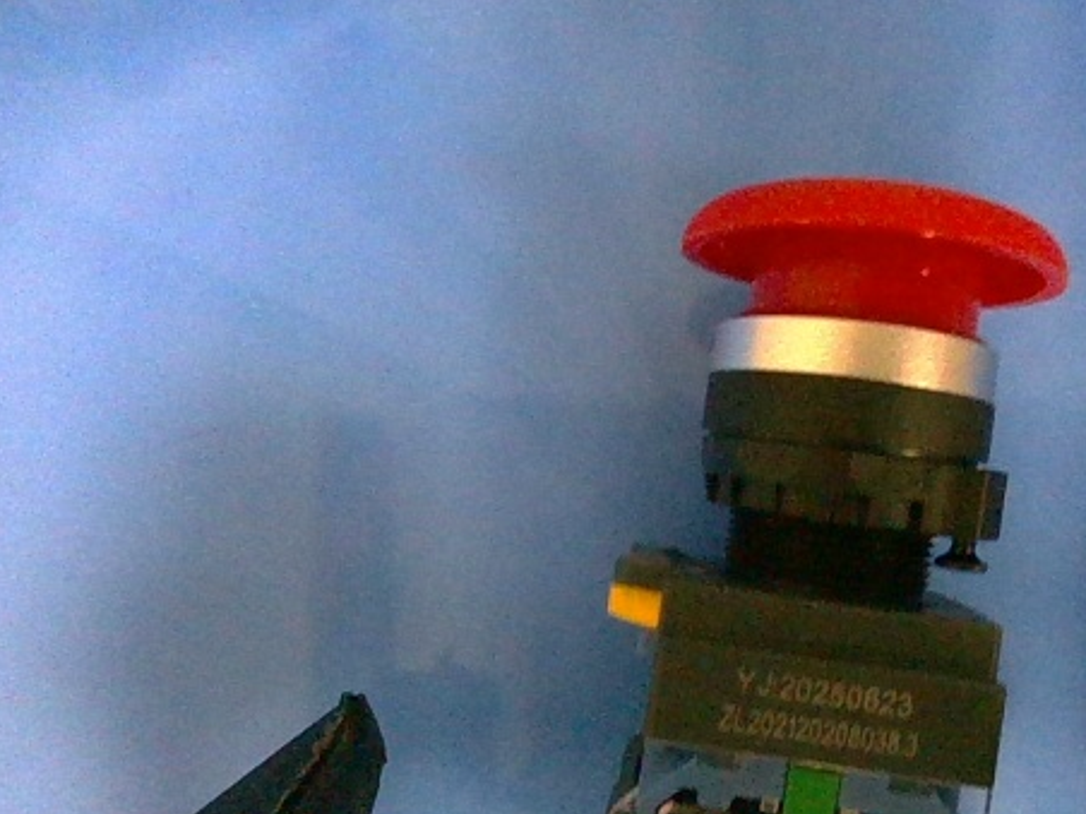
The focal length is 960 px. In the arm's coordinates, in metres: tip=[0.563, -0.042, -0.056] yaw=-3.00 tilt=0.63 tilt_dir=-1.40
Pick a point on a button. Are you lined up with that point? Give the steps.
Button: pixel (825, 644)
Where the gripper would land if lowered vertically: (751, 712)
Error right in the picture: about 0.005 m
Error up in the picture: about 0.008 m
Picture right, in the arm's axes = (cos(yaw), sin(yaw)) = (cos(-3.00), sin(-3.00)) = (-0.990, -0.141)
Picture up, in the arm's axes = (-sin(yaw), cos(yaw)) = (0.141, -0.990)
Move = error right * picture right + error up * picture up = 0.005 * (-0.990, -0.141) + 0.008 * (0.141, -0.990) = (-0.004, -0.009) m
Goal = tip + move = (0.563, -0.042) + (-0.004, -0.009) = (0.559, -0.051) m
Length of the move = sqrt((-0.004)^2 + (-0.009)^2) = 0.010 m
Lined up (within 0.02 m)? 0.010 < 0.02, so yes
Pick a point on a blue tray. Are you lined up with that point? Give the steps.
Blue tray: pixel (263, 402)
Where the gripper would land if lowered vertically: (751, 712)
Error right in the picture: about -0.062 m
Error up in the picture: about 0.036 m
Picture right, in the arm's axes = (cos(yaw), sin(yaw)) = (cos(-3.00), sin(-3.00)) = (-0.990, -0.141)
Picture up, in the arm's axes = (-sin(yaw), cos(yaw)) = (0.141, -0.990)
Move = error right * picture right + error up * picture up = -0.062 * (-0.990, -0.141) + 0.036 * (0.141, -0.990) = (0.066, -0.027) m
Goal = tip + move = (0.563, -0.042) + (0.066, -0.027) = (0.629, -0.069) m
Length of the move = sqrt(0.066^2 + (-0.027)^2) = 0.071 m
Lined up (within 0.02 m)? 0.071 >= 0.02, so no
